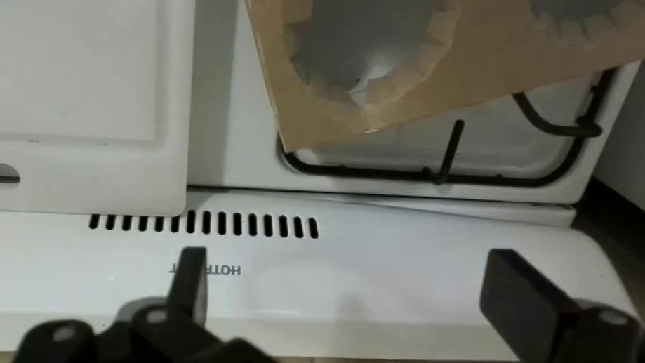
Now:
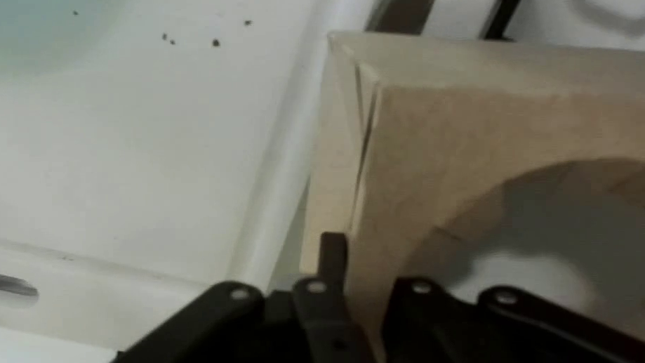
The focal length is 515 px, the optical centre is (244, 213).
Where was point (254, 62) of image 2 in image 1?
out of view
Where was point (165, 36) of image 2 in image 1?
out of view
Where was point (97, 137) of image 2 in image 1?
[31, 32]
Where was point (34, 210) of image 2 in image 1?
[0, 103]
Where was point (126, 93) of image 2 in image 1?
out of view
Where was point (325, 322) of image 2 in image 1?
on the gripper
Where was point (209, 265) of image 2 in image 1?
[140, 125]
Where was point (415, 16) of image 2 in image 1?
out of view
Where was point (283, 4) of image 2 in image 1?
out of view
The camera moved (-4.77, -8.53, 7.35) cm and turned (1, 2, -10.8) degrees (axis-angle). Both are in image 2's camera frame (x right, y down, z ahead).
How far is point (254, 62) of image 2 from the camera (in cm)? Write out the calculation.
In image 1: out of view, so can't triangulate
Depth by eye: about 19.6 cm
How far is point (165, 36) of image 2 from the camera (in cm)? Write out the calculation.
In image 1: out of view, so can't triangulate
Depth by eye: about 19.0 cm
